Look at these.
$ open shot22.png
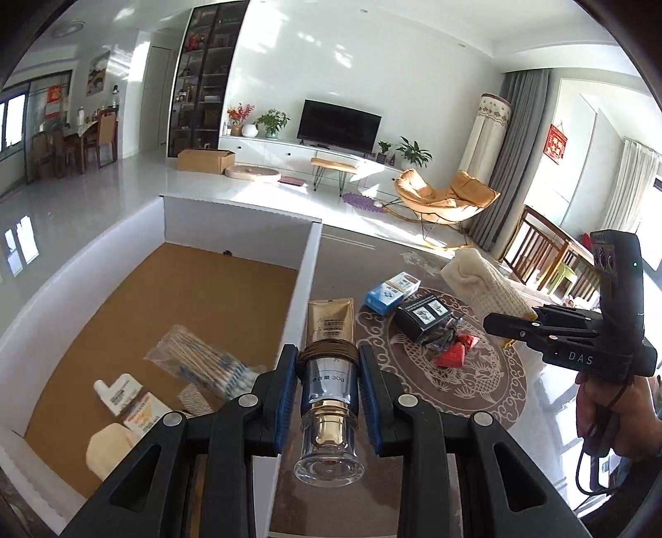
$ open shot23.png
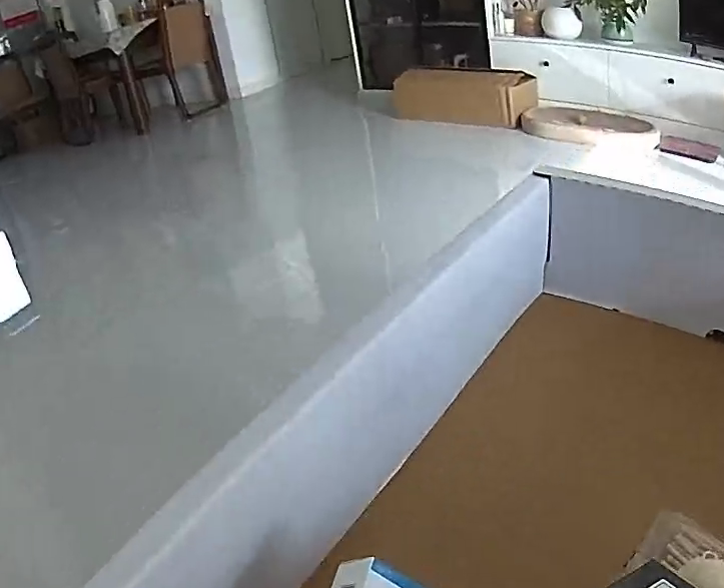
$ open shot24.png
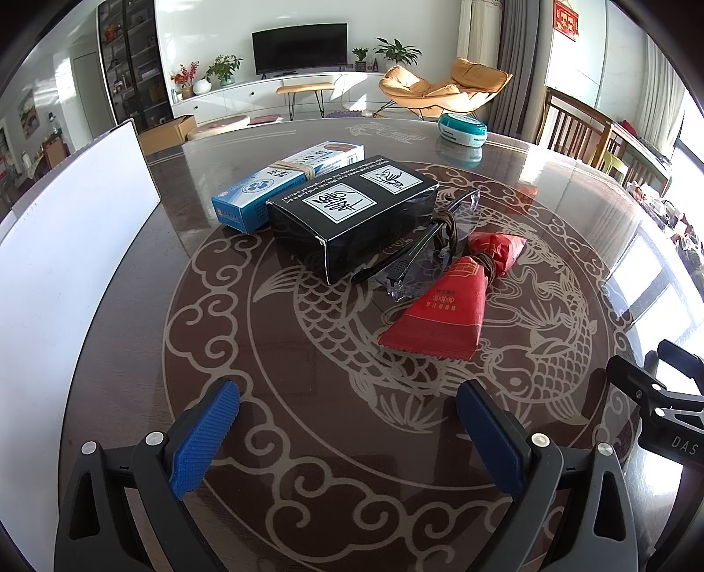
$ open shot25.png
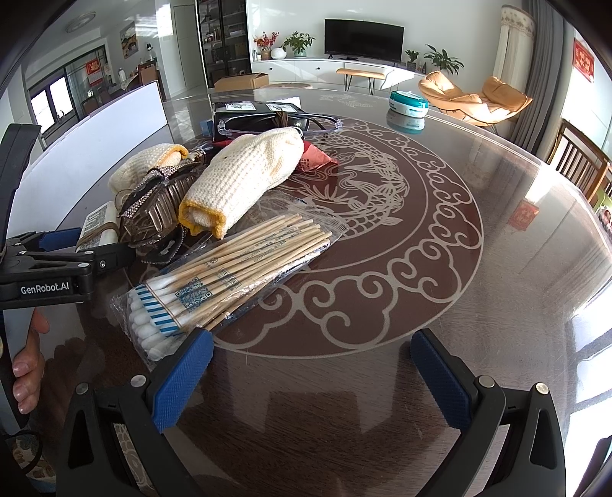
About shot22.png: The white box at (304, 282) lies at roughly 27.2 centimeters from the camera.
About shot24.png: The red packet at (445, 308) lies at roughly 11.3 centimeters from the camera.
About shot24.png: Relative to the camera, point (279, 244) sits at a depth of 17.5 centimeters.
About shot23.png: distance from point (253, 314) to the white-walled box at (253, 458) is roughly 145.9 centimeters
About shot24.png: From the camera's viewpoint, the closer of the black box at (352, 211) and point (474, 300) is point (474, 300).
